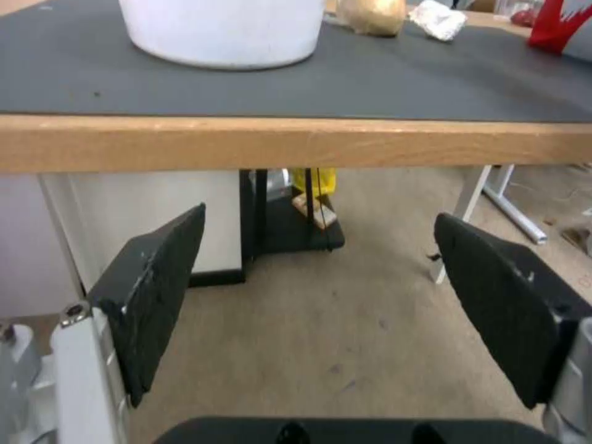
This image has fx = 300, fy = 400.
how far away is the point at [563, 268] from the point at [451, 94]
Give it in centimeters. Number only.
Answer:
158.7
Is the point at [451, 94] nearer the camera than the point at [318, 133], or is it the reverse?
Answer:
point at [318, 133]
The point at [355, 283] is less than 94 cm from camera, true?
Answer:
Nope
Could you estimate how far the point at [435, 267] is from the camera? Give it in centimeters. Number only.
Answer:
125.3
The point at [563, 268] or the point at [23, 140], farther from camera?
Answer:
point at [563, 268]
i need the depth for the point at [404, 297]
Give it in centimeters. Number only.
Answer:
116.8
